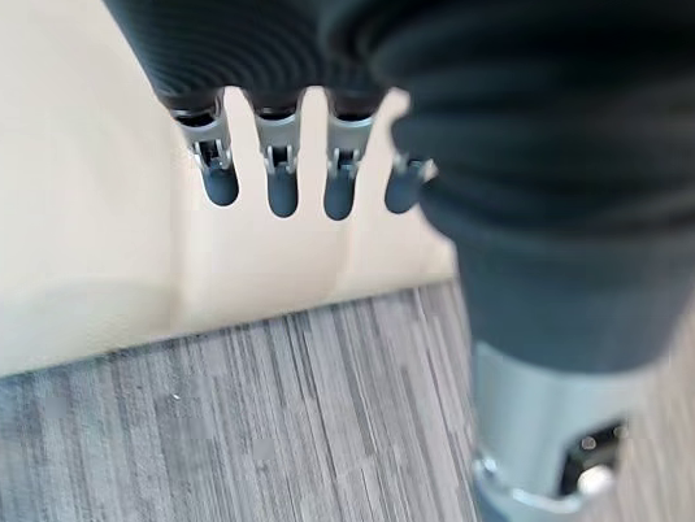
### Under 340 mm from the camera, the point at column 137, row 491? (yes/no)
no

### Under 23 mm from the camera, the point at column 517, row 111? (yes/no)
no

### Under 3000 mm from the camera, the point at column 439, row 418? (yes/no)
yes

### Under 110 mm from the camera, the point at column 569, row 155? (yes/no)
yes

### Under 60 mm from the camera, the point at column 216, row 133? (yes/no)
no

